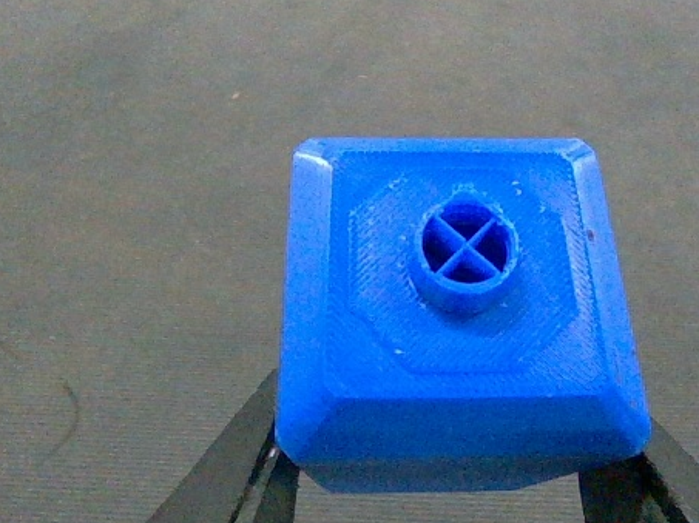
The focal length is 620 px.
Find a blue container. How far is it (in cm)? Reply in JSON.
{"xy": [460, 357], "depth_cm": 7.1}
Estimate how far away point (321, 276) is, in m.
0.07
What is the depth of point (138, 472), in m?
0.28
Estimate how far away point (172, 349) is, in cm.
32.7
